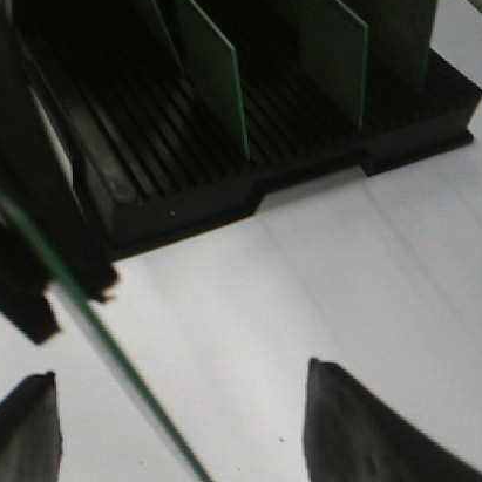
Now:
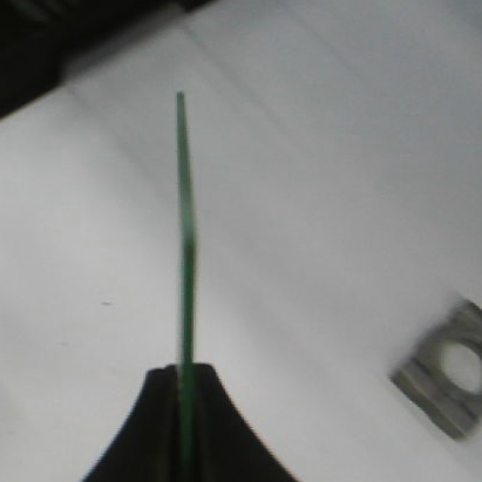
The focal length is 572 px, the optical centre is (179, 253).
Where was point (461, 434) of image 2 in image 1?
out of view
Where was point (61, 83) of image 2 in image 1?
[255, 214]
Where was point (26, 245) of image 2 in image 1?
[208, 351]
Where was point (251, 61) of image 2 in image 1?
[420, 231]
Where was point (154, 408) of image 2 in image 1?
on the gripper
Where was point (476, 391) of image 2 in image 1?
out of view
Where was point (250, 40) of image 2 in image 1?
[421, 212]
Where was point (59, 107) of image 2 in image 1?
[249, 233]
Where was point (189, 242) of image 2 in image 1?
hidden
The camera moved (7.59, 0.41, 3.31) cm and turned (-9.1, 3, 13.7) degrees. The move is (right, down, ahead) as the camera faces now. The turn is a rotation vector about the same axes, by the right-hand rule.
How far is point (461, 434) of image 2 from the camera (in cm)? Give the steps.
Match in image 1: out of view, so can't triangulate
Depth by eye ≈ 23.5 cm
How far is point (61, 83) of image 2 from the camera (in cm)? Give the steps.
Match in image 1: (255, 214)
Lens distortion: small
Without the rotation = (255, 214) rotated by (9.1, -3, -13.7) degrees = (204, 108)
Disparity in x = 204 − 61 = 143 px
Pixels from centre = 204 − 179 = 25 px
Depth = (focal length × move right − pixels from centre × move ahead) / disparity = (572 × 7.59 − 25 × 3.31) / 143 = (4341.48 − 82.75) / 143 = 4258.73 / 143 = 29.8 cm
